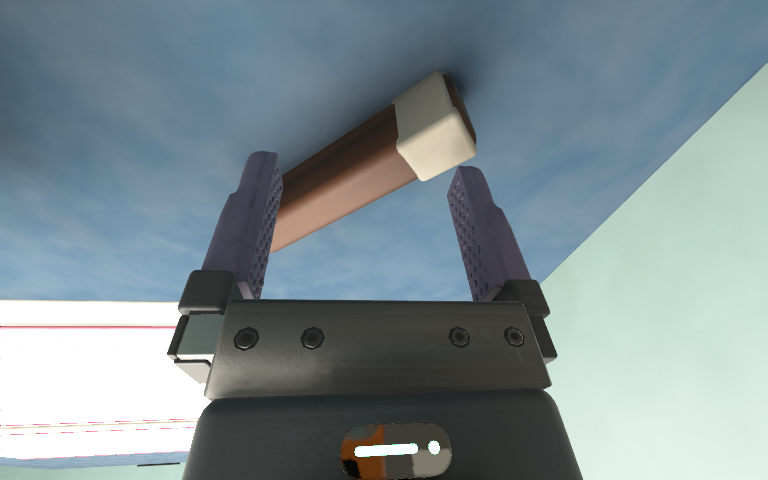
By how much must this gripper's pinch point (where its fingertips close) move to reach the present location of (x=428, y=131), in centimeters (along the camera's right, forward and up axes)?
(2.4, 0.4, 1.9)

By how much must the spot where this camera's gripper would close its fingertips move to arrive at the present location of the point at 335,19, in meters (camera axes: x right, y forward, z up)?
(-0.015, 0.006, 0.068)

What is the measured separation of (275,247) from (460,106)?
12.9 centimetres

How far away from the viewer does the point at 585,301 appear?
1171 millimetres

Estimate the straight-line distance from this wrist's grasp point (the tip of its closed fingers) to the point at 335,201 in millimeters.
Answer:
40

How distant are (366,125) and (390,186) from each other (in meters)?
0.036

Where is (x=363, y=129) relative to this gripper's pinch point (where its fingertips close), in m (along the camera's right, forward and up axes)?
(-0.005, 0.035, 0.031)

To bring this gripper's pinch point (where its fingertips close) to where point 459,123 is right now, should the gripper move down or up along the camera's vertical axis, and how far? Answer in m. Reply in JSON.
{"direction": "up", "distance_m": 0.022}

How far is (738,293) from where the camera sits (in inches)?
28.57

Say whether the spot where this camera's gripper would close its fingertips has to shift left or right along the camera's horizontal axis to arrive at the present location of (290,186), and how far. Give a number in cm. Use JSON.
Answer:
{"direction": "left", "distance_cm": 4.7}

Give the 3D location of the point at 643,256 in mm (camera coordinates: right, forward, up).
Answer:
(786, 956, -50)

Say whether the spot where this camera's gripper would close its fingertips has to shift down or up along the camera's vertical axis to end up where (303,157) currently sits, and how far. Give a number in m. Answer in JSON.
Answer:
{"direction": "up", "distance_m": 0.023}

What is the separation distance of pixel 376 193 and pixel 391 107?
43mm

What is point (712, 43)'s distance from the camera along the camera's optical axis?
0.150 metres

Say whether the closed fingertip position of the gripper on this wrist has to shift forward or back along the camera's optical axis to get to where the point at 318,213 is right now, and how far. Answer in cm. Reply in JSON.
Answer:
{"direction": "forward", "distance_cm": 4.1}

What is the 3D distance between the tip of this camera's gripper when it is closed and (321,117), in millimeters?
63

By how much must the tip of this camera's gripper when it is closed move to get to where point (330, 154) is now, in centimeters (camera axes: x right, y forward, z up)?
(-2.3, 4.2, 2.0)

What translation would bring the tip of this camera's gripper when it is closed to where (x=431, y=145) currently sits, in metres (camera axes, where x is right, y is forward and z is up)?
(0.026, 0.009, 0.015)

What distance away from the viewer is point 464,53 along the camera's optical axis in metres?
0.148

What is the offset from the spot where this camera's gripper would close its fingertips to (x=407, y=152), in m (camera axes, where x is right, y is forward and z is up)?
(0.016, 0.011, 0.012)
